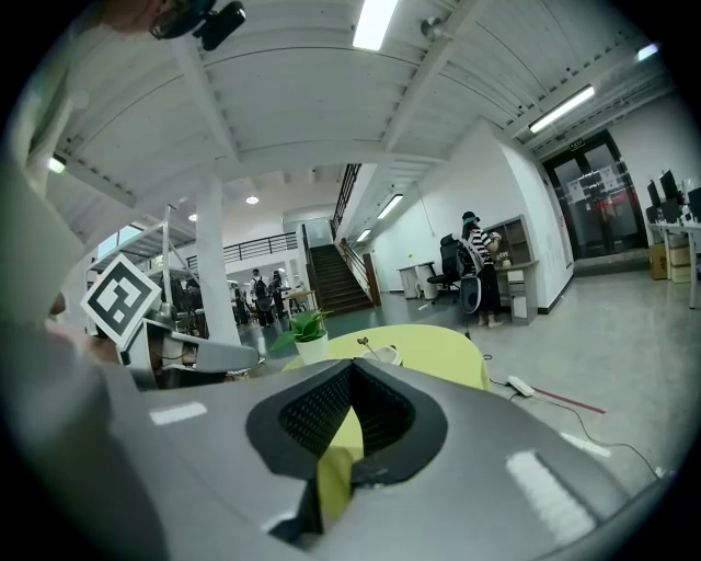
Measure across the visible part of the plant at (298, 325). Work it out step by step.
Physical span ≈ 8.8 cm
Edge pixels: (296, 315), (302, 342)
Apparent span = √((302 - 296)² + (342 - 315)²) = 28 px
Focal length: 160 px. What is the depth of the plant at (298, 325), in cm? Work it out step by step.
Distance = focal length × physical span / apparent span = 160 × 8.8 / 28 = 50.3 cm
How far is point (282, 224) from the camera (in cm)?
679.5
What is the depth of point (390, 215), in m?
4.726
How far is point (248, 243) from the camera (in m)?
6.566
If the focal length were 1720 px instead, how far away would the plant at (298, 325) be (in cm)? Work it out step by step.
Distance = focal length × physical span / apparent span = 1720 × 8.8 / 28 = 540.6 cm
